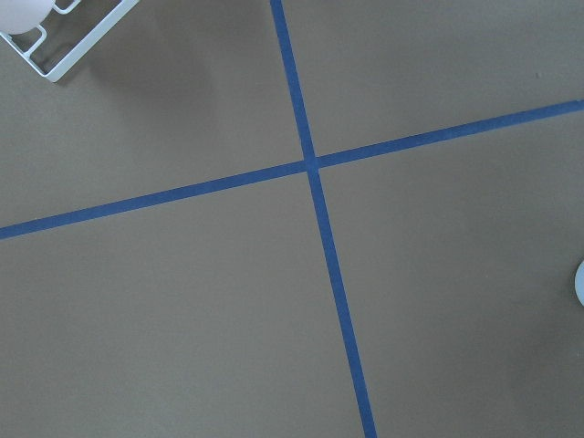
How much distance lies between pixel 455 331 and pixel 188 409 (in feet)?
0.789

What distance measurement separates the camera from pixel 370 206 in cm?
36.6

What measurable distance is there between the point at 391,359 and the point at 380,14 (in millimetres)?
298

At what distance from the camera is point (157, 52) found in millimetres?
373

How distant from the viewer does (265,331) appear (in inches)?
14.48

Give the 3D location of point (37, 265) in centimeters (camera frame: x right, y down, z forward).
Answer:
(-22.4, 3.9, 37.3)

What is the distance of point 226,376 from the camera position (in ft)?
1.208

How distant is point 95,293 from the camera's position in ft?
1.220

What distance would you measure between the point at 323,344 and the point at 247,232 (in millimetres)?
117

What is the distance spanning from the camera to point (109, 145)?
373mm

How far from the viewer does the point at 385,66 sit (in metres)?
0.367

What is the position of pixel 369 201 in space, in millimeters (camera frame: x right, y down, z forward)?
(66, -18, 367)

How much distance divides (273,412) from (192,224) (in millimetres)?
178

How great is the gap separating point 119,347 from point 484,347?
12.39 inches

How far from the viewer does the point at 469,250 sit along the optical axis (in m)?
0.364

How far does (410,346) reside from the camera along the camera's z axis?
0.365 metres

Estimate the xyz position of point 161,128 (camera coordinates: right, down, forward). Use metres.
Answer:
(-0.115, -0.082, 0.372)

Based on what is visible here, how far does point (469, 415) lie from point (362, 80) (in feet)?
0.992
